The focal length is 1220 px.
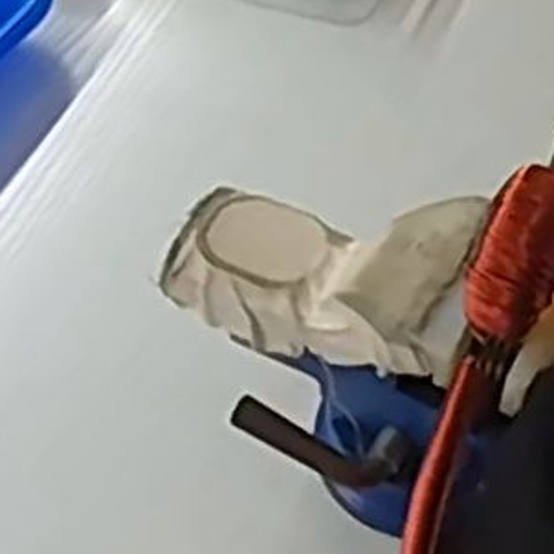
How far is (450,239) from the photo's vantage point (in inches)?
12.45

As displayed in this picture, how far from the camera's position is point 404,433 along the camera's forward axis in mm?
348

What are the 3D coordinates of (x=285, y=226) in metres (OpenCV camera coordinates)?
(0.002, -0.014, 0.348)

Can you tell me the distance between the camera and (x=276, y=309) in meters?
0.34

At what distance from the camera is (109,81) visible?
49.7 cm

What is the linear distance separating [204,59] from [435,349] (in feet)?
0.83

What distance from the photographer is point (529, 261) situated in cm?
27.9

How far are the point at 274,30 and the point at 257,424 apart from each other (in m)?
0.23

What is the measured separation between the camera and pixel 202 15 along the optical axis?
51.7cm

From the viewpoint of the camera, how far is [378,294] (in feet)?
1.03

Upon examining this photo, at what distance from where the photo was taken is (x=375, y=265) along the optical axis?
1.052 ft

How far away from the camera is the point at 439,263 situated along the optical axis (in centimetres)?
31.3

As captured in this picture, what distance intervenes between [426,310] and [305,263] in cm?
4.9

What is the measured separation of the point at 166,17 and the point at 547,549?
0.31m

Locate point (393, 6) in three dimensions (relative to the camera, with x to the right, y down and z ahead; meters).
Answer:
(0.052, -0.121, 0.534)

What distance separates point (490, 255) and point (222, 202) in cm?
10.0

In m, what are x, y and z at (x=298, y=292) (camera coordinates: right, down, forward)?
(0.006, 0.004, 0.336)

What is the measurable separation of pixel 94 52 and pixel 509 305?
29.8 cm
